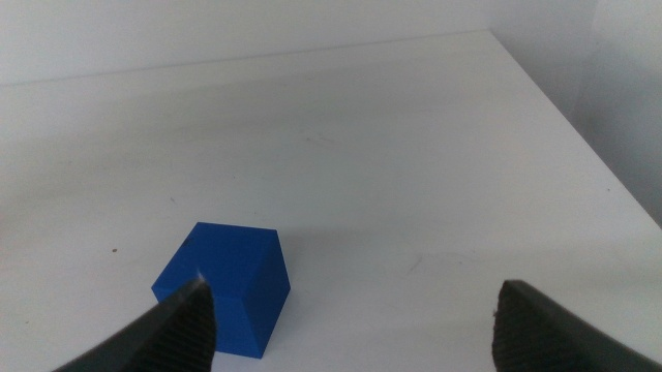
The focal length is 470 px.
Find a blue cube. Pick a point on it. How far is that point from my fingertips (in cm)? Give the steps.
Where the fingertips would meet: pixel (352, 314), depth ≈ 11.9 cm
Blue cube: pixel (223, 295), depth ≈ 22.3 cm
Ahead = object depth - fingertip depth = 22.3 - 11.9 = 10.4 cm
Right of the fingertips ≈ -5.5 cm
Down from the fingertips ≈ 1.9 cm
Straight-line distance = √(ahead² + right² + down²) = √(10.4² + (-5.5)² + 1.9²) = 11.9 cm
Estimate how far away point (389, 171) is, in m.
0.372
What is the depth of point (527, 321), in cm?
10.0
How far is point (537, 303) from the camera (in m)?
0.100
